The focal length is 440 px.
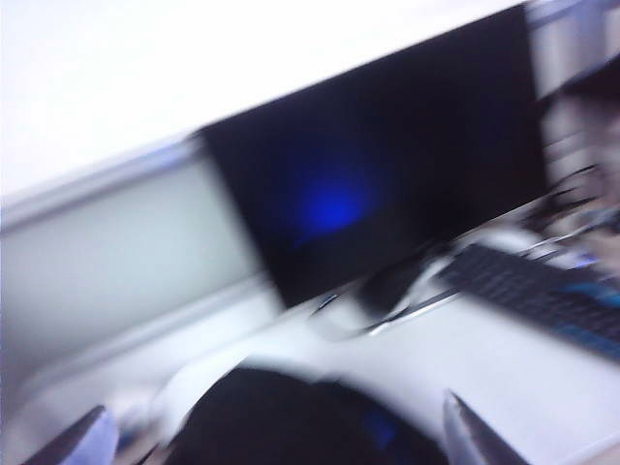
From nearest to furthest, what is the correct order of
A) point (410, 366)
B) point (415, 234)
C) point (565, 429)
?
point (565, 429) → point (410, 366) → point (415, 234)

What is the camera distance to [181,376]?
2.567 feet

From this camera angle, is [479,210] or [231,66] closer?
[231,66]

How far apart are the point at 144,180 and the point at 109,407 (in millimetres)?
377

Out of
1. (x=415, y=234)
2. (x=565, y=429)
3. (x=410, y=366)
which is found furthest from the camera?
(x=415, y=234)

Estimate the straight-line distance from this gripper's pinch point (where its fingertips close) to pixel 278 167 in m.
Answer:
0.554

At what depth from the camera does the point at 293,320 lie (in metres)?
0.827

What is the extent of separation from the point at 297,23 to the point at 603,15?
1.819 feet

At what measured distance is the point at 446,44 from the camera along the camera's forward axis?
635mm

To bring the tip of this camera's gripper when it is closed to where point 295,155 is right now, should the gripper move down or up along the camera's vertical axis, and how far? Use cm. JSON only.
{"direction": "up", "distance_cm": 15.1}

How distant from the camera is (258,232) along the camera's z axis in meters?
0.662

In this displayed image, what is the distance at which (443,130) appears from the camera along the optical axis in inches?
26.99

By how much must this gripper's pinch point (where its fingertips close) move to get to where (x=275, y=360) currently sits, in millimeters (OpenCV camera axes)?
(-63, 178, 652)

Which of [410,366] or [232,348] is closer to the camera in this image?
[410,366]

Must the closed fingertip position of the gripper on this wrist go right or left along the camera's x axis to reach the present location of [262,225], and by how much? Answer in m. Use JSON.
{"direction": "left", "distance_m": 0.075}

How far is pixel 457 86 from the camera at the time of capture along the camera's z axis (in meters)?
0.665

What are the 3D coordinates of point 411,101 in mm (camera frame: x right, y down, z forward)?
(137, -196, 652)

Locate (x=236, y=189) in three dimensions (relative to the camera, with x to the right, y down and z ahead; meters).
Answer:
(-0.116, -0.063, 0.626)

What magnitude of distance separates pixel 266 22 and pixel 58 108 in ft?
1.071

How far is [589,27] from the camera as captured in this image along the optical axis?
81.1 centimetres

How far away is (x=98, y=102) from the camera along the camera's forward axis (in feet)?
2.097

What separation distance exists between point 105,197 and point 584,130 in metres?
0.924

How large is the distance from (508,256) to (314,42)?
48.5cm

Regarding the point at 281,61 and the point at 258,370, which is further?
the point at 281,61

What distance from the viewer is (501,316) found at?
2.270 feet

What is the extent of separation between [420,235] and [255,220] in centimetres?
28.7

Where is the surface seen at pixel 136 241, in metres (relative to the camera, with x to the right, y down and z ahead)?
(-0.298, 0.013, 0.721)
